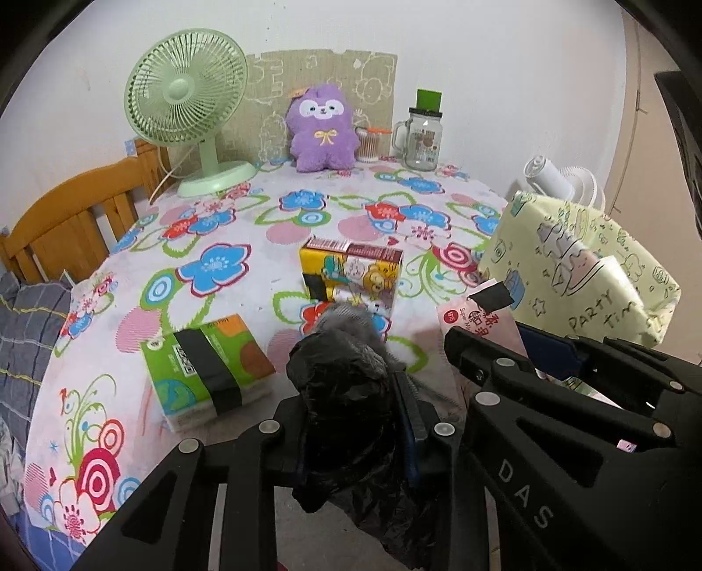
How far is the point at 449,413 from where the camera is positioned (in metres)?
0.153

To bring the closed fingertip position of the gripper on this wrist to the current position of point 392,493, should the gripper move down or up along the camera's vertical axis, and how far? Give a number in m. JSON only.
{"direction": "down", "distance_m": 0.027}

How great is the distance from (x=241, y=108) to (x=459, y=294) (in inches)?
23.73

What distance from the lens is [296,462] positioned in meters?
0.064

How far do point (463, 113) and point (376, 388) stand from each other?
0.774 metres

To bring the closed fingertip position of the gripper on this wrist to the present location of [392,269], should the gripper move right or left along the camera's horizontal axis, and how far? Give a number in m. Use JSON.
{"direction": "right", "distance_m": 0.026}

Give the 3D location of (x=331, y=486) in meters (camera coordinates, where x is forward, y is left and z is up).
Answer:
(0.076, 0.007, -0.060)

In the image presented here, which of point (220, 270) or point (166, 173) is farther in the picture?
point (166, 173)

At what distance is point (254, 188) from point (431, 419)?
462 millimetres

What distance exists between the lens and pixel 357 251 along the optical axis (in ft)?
0.608

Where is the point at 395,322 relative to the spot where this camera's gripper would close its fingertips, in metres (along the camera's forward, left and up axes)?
(0.078, -0.033, 0.023)

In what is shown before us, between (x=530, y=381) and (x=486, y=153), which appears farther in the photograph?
(x=486, y=153)

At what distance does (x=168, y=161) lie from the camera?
0.470 meters

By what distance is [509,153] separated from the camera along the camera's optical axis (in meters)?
0.641

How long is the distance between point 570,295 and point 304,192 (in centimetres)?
38.0

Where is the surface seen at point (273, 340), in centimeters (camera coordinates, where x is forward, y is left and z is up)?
(19.2, 5.9, -2.4)

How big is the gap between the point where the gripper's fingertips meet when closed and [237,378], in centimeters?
6.4

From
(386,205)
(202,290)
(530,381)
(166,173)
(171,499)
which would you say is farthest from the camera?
(166,173)

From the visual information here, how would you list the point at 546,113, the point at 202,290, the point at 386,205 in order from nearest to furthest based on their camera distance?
the point at 202,290, the point at 386,205, the point at 546,113

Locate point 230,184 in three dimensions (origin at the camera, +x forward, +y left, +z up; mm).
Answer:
(431, 231, 228)

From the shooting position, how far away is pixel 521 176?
70.5cm

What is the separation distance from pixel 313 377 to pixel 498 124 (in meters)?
0.860

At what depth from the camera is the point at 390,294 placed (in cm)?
19.3

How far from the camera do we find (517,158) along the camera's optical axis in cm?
65.5

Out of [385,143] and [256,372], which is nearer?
[256,372]

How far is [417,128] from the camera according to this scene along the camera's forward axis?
0.458m

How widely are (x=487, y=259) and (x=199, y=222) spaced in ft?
1.206
